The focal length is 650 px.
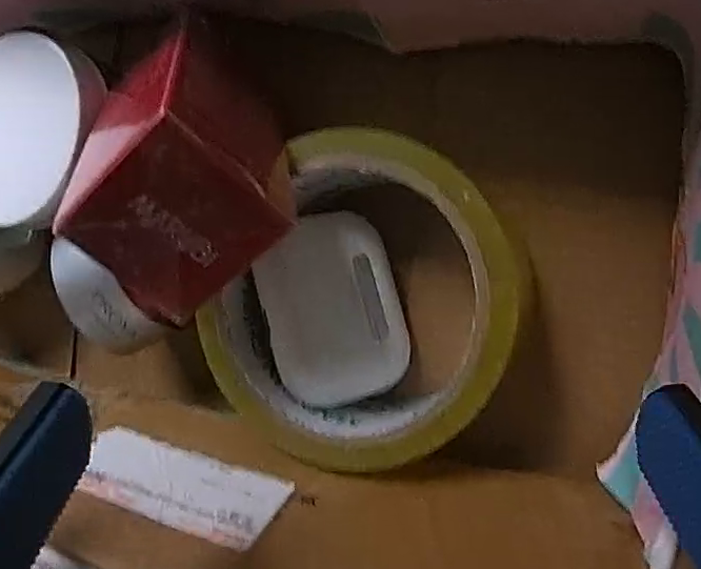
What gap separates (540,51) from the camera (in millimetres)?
187

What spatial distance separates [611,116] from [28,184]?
185 millimetres

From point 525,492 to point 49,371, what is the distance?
19.4cm

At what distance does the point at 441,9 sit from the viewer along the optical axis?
0.169 metres

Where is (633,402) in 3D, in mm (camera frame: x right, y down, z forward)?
(84, 37, 183)

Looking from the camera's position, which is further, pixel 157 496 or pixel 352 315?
pixel 352 315

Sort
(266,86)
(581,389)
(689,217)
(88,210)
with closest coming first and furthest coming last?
(88,210), (689,217), (581,389), (266,86)

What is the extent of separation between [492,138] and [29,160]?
14.8 centimetres

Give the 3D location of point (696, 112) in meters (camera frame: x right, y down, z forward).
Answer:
(0.095, -0.045, 0.158)

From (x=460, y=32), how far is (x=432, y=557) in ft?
0.479

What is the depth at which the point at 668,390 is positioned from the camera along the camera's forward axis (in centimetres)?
10.5

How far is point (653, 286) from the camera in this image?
0.591 feet

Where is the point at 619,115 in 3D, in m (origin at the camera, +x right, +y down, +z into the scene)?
(0.081, -0.049, 0.181)

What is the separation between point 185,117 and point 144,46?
11.8 cm

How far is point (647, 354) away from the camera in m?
0.181

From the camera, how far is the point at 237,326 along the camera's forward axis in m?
0.194

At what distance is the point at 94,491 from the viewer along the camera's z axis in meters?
0.163

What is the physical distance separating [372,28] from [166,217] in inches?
3.62

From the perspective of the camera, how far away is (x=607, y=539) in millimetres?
149

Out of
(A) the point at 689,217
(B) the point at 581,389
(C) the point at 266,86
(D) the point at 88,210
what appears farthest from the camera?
(C) the point at 266,86

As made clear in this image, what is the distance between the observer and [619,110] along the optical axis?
181 millimetres

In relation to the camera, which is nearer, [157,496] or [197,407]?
[157,496]

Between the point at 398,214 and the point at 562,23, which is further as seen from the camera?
the point at 398,214
